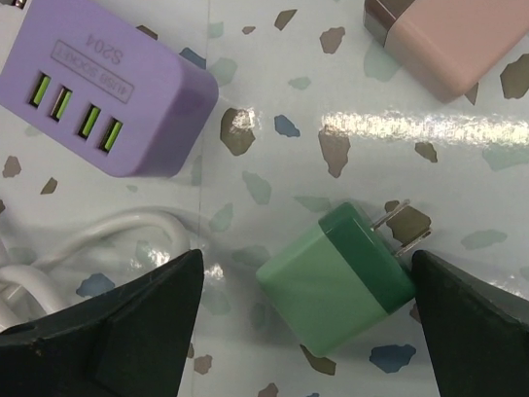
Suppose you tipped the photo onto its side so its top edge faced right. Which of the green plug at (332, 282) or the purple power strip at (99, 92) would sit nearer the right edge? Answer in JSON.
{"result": "the purple power strip"}
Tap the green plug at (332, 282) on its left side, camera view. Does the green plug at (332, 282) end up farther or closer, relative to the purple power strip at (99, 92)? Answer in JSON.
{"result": "farther"}
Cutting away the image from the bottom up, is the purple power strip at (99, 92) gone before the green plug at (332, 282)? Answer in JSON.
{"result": "no"}
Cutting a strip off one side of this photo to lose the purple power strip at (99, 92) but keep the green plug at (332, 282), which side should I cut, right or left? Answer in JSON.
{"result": "left"}
